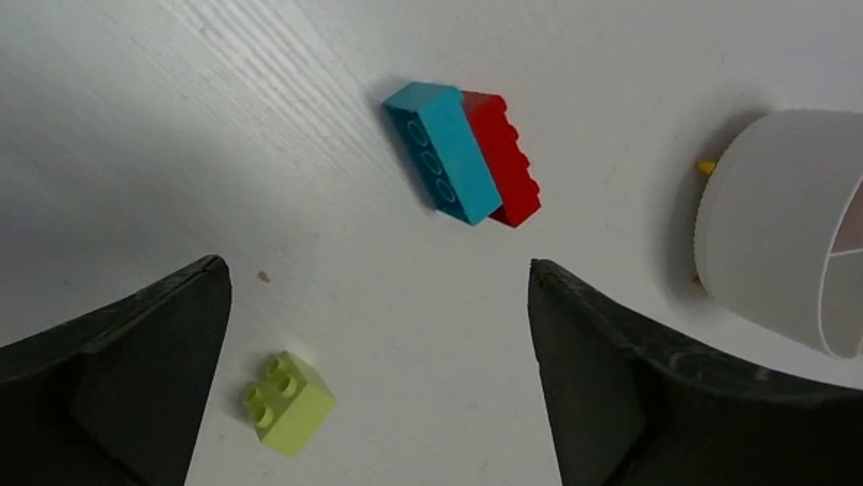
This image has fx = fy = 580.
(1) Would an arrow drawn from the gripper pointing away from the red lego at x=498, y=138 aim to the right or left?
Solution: left
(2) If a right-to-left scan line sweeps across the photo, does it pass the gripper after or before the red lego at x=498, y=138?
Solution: after
